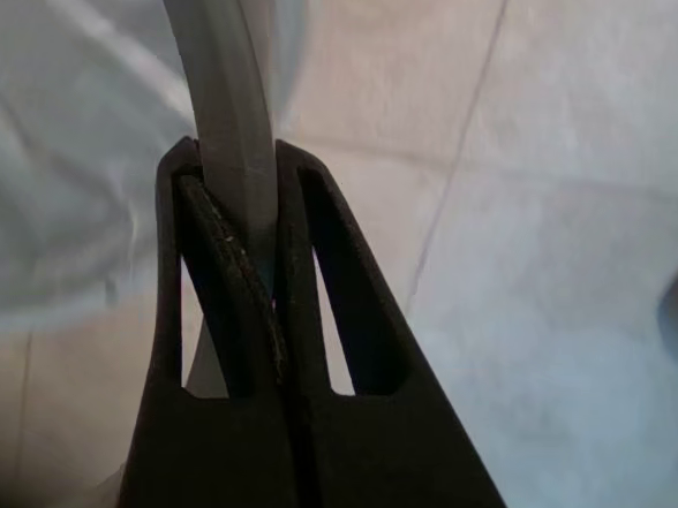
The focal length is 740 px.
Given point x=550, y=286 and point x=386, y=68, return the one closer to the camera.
Point x=386, y=68.

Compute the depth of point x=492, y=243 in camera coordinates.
631 mm.

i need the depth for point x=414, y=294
643 mm.

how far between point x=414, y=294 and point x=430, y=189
95 mm.

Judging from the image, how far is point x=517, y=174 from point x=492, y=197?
25 mm.

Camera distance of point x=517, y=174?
605 mm.

